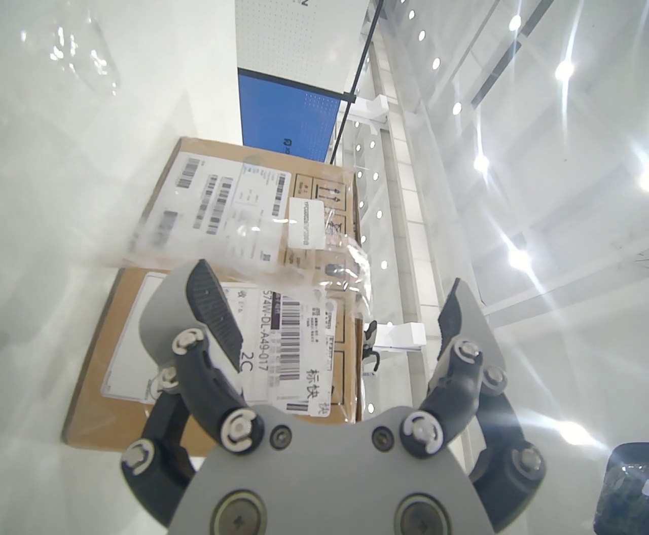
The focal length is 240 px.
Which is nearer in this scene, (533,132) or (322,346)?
(322,346)

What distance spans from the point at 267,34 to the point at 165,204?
7.861 ft

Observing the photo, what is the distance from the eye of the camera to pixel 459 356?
8.0 cm

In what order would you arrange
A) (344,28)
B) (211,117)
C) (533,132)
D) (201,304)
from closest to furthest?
1. (201,304)
2. (211,117)
3. (344,28)
4. (533,132)

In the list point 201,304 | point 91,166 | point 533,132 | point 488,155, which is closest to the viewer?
point 201,304

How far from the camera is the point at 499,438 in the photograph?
66mm

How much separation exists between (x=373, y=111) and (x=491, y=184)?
380.2 centimetres

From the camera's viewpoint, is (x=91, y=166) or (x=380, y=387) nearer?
(x=91, y=166)

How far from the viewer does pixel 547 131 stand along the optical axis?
13.555 ft

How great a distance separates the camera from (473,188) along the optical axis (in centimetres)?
553.2

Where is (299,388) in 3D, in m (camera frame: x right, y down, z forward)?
(-0.020, 0.079, 0.156)

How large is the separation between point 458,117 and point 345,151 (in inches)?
144.33

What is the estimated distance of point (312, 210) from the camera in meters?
0.21

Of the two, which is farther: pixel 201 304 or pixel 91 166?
pixel 91 166

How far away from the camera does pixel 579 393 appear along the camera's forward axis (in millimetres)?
3621

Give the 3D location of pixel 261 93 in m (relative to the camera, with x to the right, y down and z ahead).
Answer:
(-0.631, -1.581, 2.141)

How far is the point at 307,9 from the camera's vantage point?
1.63 meters

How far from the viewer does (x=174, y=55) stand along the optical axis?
17.7cm

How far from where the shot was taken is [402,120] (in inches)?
276.88

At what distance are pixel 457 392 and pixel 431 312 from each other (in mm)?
6361

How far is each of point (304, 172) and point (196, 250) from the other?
117 mm

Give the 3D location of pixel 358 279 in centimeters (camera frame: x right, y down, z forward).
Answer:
(2.2, 0.9, 19.4)

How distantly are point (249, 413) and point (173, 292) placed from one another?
0.180 ft
